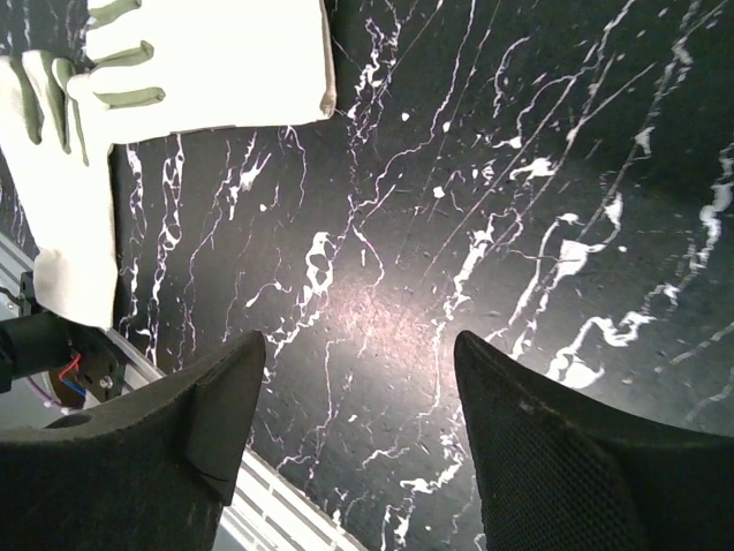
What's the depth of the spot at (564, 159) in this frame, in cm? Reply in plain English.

The camera sees the spot at (564, 159) at a depth of 22.4 centimeters.

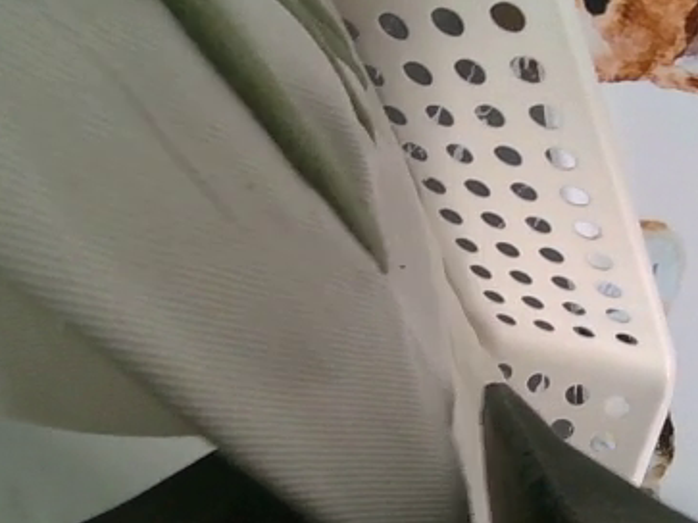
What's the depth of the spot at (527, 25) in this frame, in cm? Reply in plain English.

The camera sees the spot at (527, 25) at a depth of 15.7 centimeters.

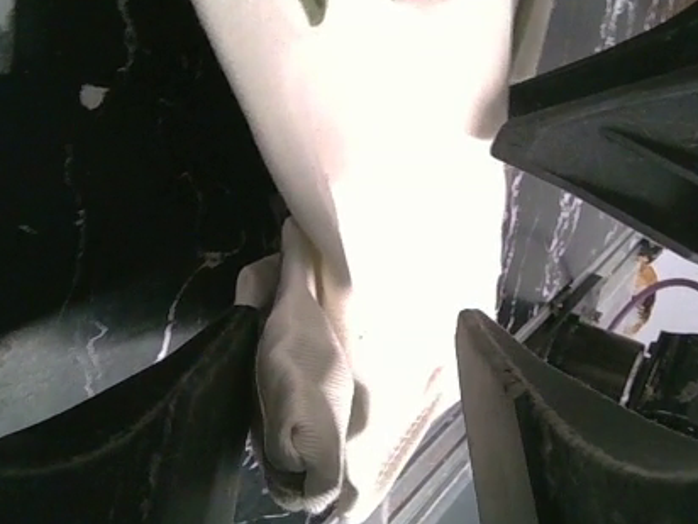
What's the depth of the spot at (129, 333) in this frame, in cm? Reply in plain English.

The camera sees the spot at (129, 333) at a depth of 16.3 centimeters.

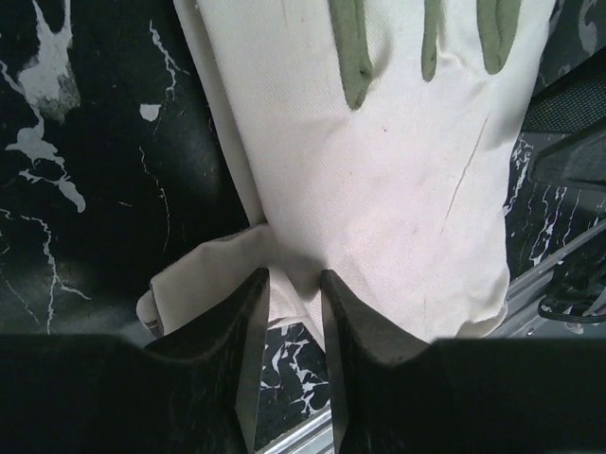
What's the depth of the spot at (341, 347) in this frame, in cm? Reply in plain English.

The camera sees the spot at (341, 347) at a depth of 8.2 centimeters.

